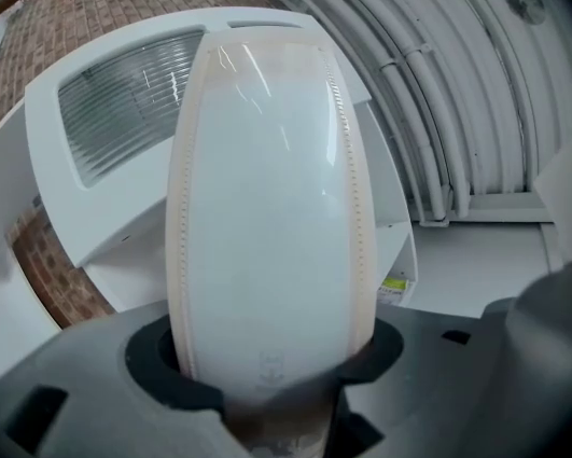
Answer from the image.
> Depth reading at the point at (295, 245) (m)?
The depth is 0.063 meters.
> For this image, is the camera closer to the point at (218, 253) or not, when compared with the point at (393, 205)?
yes
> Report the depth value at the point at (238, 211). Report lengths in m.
0.060 meters.
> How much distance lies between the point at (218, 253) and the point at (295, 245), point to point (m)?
They're about 0.030 meters apart.
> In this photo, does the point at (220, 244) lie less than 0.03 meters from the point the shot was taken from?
no
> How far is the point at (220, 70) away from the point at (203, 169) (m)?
0.060 meters
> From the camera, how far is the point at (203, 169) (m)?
Approximately 0.059 meters.
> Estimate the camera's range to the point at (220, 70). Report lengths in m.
The depth is 0.059 meters.
